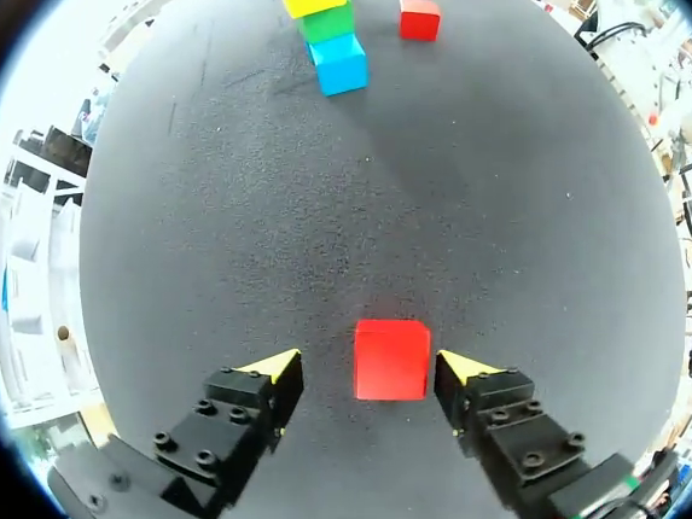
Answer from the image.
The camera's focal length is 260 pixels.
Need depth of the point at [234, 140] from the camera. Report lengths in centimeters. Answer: 15.1
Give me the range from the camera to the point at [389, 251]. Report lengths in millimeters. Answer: 130
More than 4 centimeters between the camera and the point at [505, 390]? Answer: Yes.
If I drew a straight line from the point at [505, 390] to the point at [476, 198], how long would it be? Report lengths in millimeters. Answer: 104
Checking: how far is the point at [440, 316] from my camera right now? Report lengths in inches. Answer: 4.9
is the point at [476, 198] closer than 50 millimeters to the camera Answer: No.
